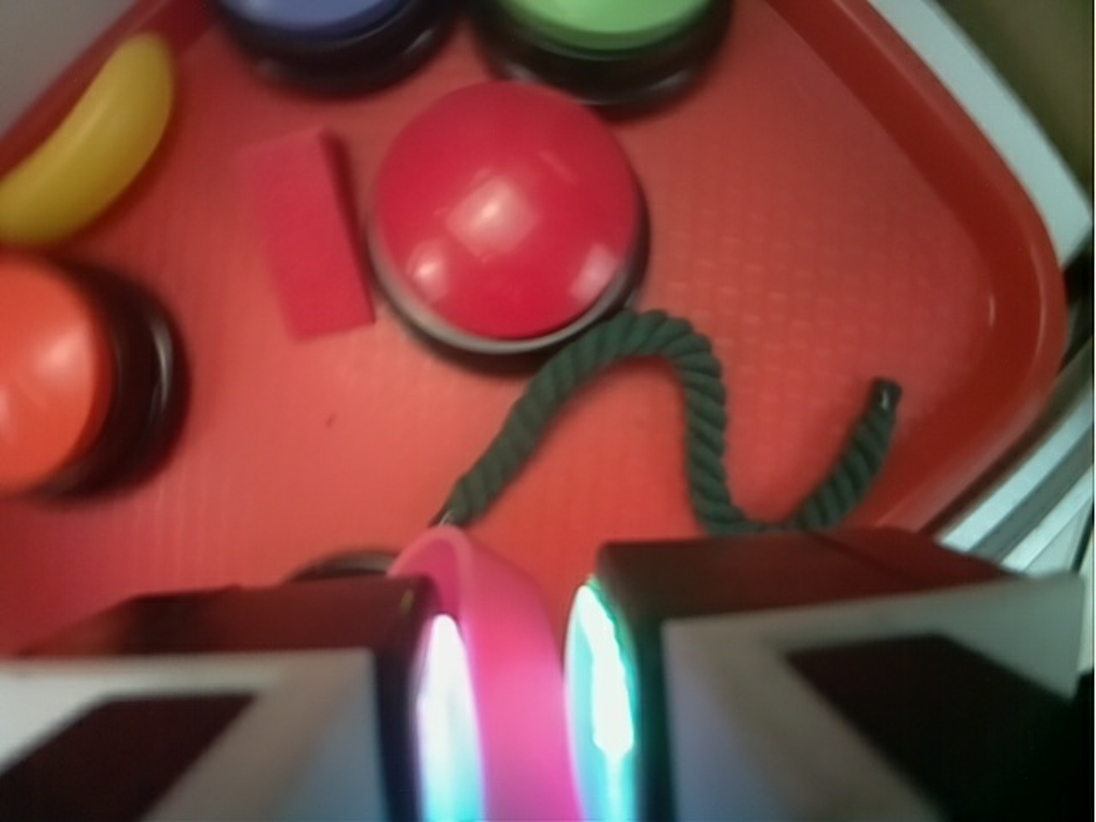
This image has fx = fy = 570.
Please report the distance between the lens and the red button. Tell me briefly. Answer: 6 inches or so.
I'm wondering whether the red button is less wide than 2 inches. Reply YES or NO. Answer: NO
